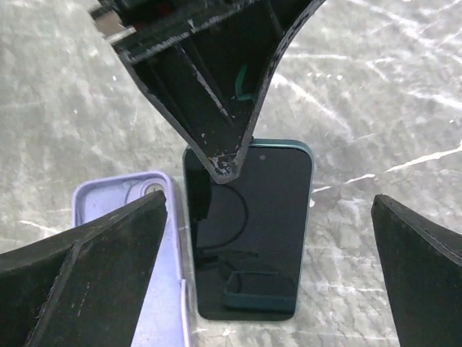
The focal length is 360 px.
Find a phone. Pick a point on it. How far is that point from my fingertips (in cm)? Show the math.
Where the fingertips would meet: at (267, 202), depth ≈ 14.9 cm
Phone: at (249, 212), depth ≈ 20.8 cm
Forward = object depth − fingertip depth = 20.8 − 14.9 = 5.9 cm
Right of the fingertips ≈ -1.3 cm
Down from the fingertips ≈ 1.3 cm
Straight-line distance = √(forward² + right² + down²) = √(5.9² + (-1.3)² + 1.3²) = 6.2 cm
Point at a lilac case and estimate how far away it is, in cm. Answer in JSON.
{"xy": [102, 196], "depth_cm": 28.2}
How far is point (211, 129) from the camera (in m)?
0.172
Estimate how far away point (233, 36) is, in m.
0.148
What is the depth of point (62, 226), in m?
0.274
